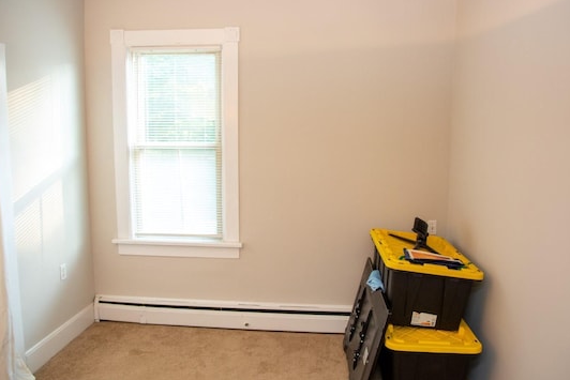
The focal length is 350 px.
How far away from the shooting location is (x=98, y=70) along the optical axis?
2.86m

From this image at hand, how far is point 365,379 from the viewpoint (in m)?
1.89

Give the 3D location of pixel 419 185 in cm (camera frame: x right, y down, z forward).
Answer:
(103, -3, 268)

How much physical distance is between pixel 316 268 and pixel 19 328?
1.99m

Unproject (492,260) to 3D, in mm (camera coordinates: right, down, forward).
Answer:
(1153, 393, 1923)

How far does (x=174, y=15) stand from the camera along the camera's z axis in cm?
274

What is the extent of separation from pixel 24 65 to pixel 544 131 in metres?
2.94

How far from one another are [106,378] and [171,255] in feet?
3.12

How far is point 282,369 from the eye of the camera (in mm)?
2380

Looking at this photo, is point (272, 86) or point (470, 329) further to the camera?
point (272, 86)

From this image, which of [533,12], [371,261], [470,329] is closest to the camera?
[533,12]

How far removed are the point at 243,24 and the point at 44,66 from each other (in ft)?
4.57

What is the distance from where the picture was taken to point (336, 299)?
9.30 ft

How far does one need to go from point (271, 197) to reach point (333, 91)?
3.10 feet

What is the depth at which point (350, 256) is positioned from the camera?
2.79 m

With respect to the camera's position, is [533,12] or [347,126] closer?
[533,12]

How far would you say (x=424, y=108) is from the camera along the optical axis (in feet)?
8.61

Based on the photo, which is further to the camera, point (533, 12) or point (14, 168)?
point (14, 168)

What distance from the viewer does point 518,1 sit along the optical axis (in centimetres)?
171

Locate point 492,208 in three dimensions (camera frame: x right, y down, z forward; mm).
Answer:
(1173, 103, 1956)

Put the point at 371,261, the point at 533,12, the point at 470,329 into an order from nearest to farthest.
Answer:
the point at 533,12, the point at 470,329, the point at 371,261

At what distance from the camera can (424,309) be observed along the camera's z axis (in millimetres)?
1928

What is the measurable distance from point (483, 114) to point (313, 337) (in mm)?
2005
